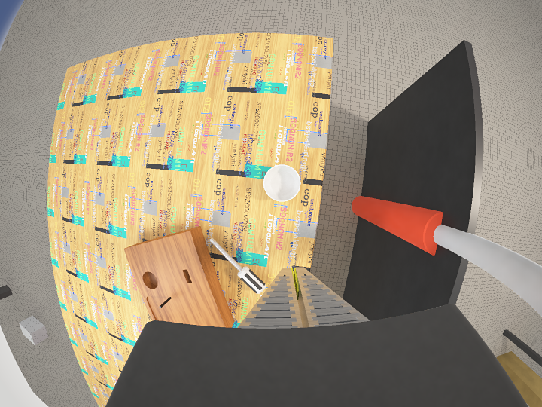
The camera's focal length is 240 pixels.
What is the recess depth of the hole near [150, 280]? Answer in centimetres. 2.0 centimeters
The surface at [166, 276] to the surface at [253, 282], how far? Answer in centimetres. 17.0 centimeters
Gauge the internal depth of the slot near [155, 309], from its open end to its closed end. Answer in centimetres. 0.5 centimeters
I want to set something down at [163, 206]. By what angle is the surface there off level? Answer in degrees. 0 deg
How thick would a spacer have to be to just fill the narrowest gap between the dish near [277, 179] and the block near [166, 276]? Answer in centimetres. 14.9 centimeters
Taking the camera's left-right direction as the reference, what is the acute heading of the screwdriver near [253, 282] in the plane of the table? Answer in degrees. 45 deg
